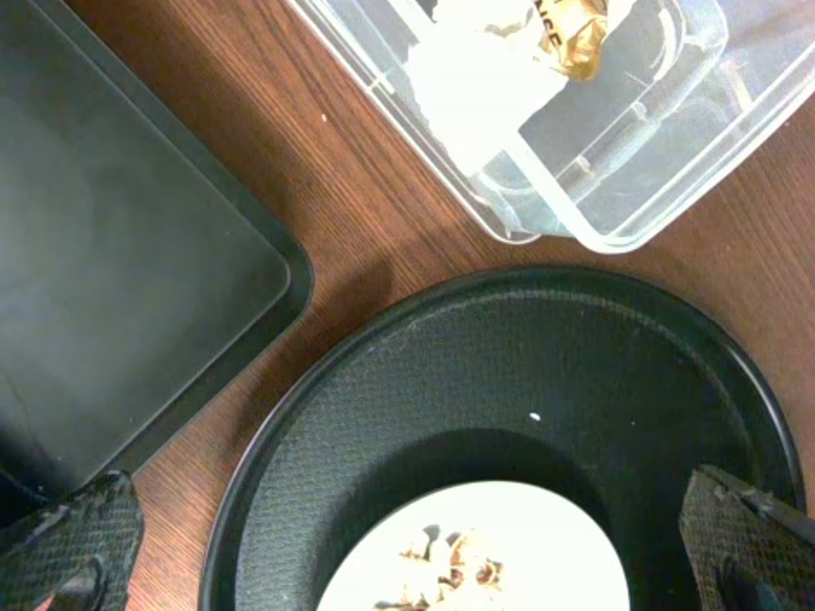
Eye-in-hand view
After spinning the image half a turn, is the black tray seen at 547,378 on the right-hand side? No
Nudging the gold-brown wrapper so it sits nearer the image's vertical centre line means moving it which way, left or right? Left
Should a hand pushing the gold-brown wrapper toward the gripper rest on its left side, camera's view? No
